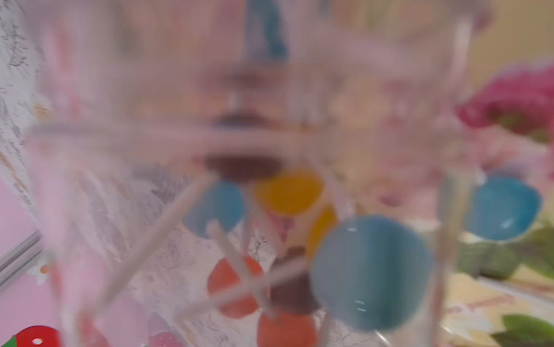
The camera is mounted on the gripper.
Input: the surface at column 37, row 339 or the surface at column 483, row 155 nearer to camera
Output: That's the surface at column 483, row 155.
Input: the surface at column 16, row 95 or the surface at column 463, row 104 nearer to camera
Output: That's the surface at column 463, row 104.
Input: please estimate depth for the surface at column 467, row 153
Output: Depth: 0.08 m.
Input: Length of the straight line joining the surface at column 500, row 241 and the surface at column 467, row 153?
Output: Roughly 0.03 m in a straight line.
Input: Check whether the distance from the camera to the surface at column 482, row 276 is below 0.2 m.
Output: Yes.
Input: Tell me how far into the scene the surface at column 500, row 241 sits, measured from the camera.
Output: I'd estimate 0.09 m.
